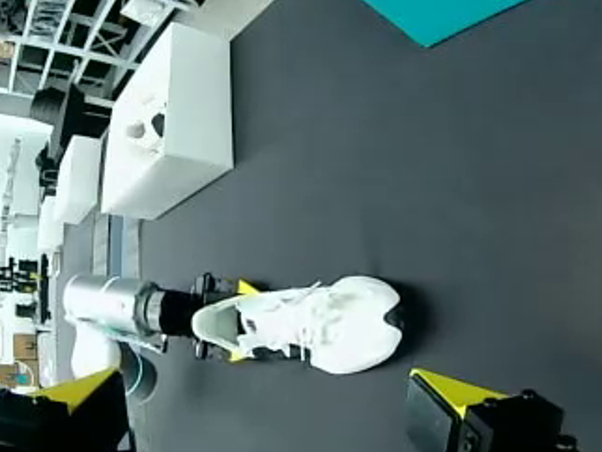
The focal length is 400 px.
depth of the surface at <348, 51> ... 516 mm.
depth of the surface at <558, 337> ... 287 mm.
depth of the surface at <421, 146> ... 421 mm.
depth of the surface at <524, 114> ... 332 mm.
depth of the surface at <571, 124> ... 295 mm.
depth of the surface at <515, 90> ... 340 mm.
